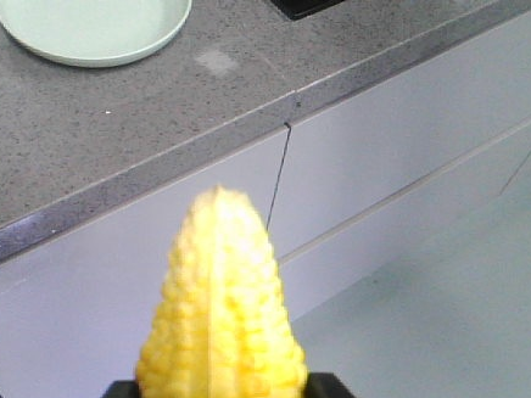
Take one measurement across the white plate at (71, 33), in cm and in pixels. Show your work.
Actual size ≈ 15.7 cm
Endpoints: (10, 33), (175, 33)
Apparent size = 175 - 10 = 165 px
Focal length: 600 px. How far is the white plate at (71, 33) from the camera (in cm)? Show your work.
Distance = focal length * actual size / apparent size = 600 * 15.7 / 165 = 57.1 cm
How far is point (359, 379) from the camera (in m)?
1.38
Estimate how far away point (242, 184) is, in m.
0.69
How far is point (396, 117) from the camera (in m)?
0.80
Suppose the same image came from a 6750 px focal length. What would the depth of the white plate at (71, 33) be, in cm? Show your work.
Distance = focal length * actual size / apparent size = 6750 * 15.7 / 165 = 642.3 cm
